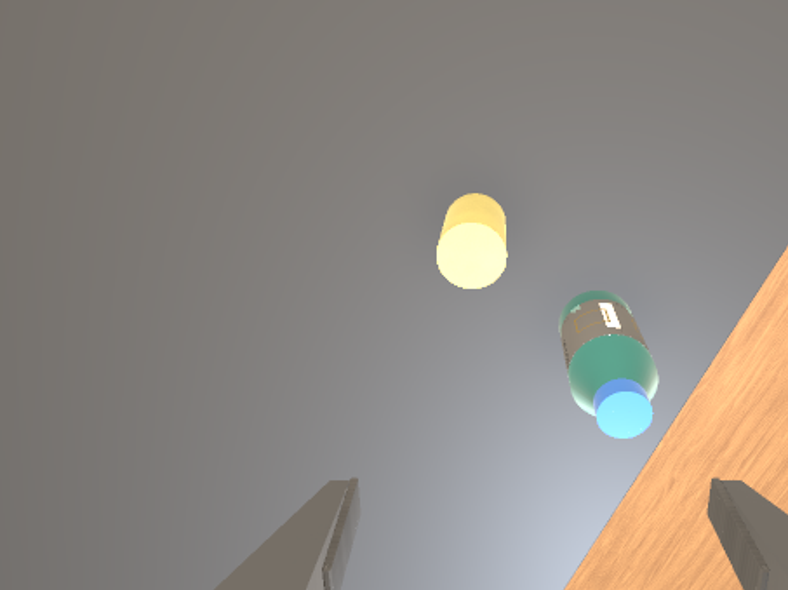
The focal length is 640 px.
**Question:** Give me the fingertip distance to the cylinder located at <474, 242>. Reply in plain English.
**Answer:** That's about 22.8 centimeters.

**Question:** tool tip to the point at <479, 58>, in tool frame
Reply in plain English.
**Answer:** Roughly 1.5 centimeters to the left, 8.9 centimeters up and 28.7 centimeters forward.

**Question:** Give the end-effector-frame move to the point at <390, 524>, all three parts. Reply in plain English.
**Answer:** I'd say 8.6 centimeters to the left, 27.1 centimeters down and 30.6 centimeters forward.

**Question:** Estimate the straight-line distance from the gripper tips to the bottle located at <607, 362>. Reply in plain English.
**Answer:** My estimate: 22.6 centimeters.

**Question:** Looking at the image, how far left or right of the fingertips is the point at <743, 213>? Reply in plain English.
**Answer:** Around 15.7 centimeters to the right.

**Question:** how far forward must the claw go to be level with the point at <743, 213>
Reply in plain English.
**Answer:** About 28.8 centimeters.

